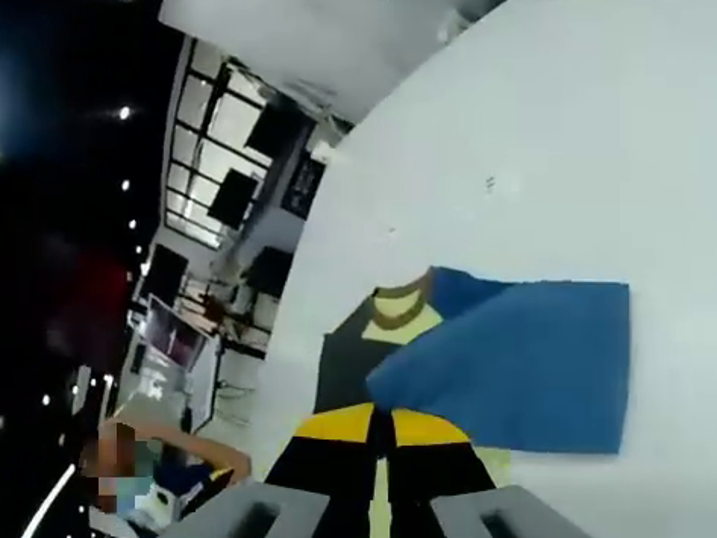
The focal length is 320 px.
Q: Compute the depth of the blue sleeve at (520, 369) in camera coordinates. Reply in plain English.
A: Depth: 24.2 cm.
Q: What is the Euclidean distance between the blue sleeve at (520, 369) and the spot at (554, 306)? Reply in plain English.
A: Estimated: 6.1 cm.
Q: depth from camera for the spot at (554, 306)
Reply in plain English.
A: 23.6 cm or so.
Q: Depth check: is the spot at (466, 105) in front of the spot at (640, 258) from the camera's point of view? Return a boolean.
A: false
